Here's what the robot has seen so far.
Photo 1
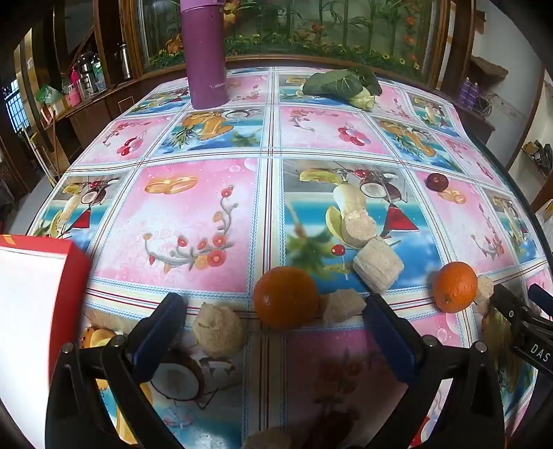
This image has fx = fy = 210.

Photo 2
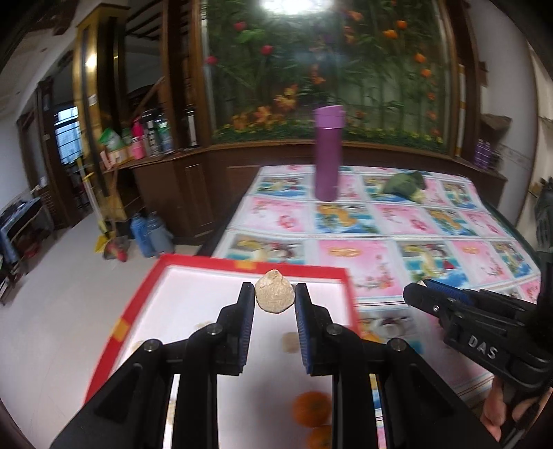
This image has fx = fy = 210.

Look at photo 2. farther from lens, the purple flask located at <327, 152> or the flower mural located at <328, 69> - The flower mural
